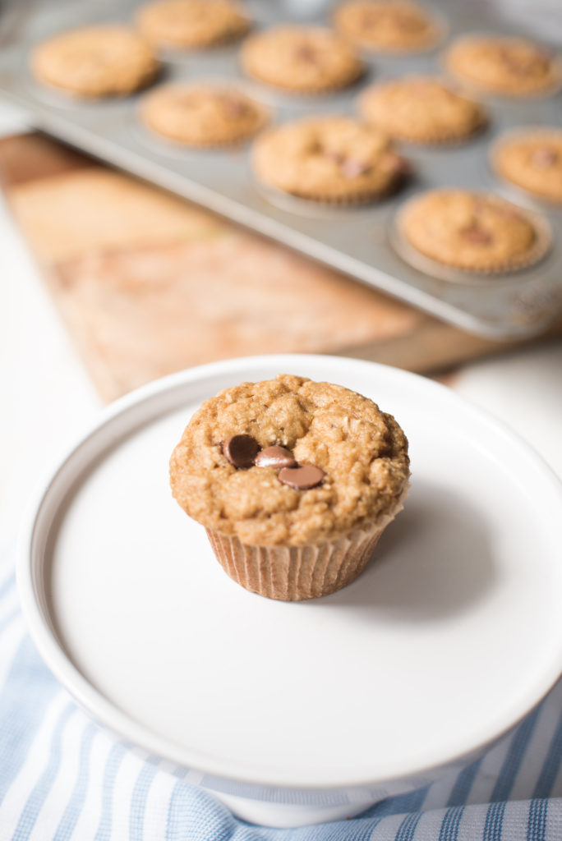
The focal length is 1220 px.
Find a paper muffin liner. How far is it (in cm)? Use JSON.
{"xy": [300, 562], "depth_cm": 37.9}
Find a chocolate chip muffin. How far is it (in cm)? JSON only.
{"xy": [291, 482], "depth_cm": 37.9}
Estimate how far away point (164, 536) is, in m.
0.40
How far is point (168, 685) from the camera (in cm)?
36.2
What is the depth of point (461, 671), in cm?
36.4
